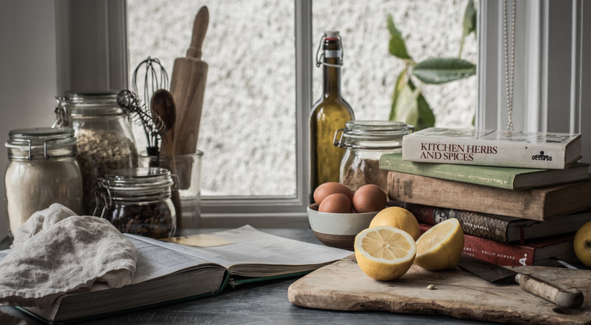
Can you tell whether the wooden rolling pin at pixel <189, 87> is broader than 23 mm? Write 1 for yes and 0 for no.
1
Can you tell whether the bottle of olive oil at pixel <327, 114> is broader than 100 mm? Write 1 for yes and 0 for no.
0
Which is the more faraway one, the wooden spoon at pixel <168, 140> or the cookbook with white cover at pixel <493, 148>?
wooden spoon
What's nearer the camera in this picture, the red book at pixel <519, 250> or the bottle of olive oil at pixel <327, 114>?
red book
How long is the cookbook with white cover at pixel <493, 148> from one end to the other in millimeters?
217
